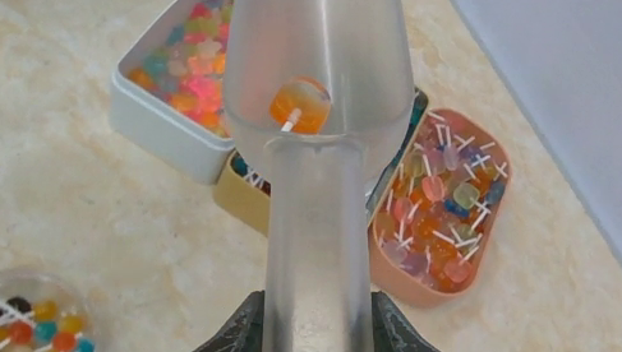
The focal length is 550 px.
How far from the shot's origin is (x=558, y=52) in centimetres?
62.0

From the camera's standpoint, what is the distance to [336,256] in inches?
5.08

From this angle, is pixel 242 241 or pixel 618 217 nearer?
pixel 242 241

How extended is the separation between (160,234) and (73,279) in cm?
6.7

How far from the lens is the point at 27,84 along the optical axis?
430mm

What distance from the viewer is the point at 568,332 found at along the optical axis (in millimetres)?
505

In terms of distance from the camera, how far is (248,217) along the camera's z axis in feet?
1.416

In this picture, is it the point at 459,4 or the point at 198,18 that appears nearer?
the point at 198,18

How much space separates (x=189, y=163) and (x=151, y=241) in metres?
0.066

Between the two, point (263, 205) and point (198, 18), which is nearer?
point (263, 205)

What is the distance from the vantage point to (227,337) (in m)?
0.108

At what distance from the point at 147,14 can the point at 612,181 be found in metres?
0.510

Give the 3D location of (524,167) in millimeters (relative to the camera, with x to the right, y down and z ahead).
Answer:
(232, -9, 592)

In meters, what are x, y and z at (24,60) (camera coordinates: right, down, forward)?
(-0.217, -0.087, 0.439)

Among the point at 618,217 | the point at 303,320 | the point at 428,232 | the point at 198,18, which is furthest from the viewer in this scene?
the point at 618,217

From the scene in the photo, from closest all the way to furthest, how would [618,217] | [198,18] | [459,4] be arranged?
[198,18], [618,217], [459,4]

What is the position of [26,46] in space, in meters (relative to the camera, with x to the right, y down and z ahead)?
(-0.219, -0.099, 0.446)

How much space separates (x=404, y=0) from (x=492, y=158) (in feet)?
0.770

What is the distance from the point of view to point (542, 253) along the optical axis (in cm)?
54.2

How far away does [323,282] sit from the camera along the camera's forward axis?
0.125 m

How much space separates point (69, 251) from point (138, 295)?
0.055 m

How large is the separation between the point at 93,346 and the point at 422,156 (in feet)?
1.001

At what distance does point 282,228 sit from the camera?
13.5 cm
